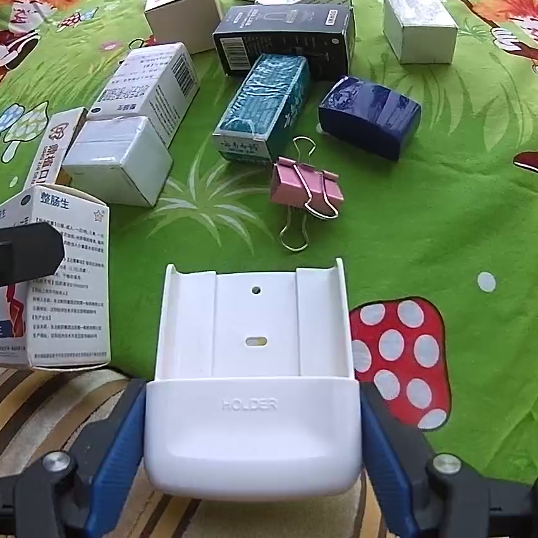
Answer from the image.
(1) Which lies at a shorter distance from the camera: the white plastic holder at (252, 399) or the teal box at (252, 131)?
Solution: The white plastic holder
(2) i need the depth for the pink binder clip at (298, 183)
In cm, please.
Solution: 16.5 centimetres
(3) Wider than 10 centimetres? I mean the white plastic holder at (252, 399). Yes or no?
Solution: No
